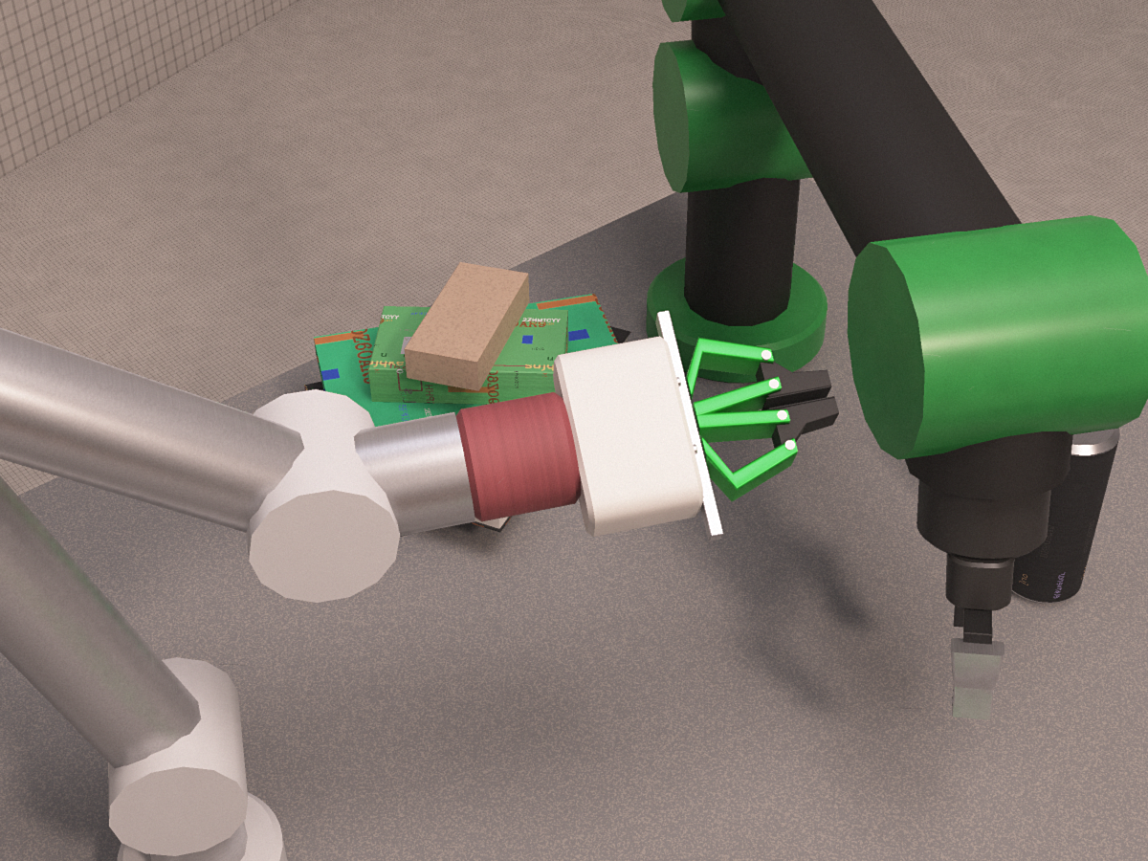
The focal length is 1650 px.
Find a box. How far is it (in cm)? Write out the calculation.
Pixel: (467, 326)
Opposite edges: (432, 305), (503, 346)
Size in pixels = sqrt((503 - 432)^2 + (346 - 305)^2) = 82 px
Real size ≈ 5.7 cm
Distance = focal length * real size / size in pixels = 1650 * 5.7 / 82 = 114.7 cm
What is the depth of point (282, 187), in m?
3.220
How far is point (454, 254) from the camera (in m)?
3.029
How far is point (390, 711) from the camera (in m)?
1.011
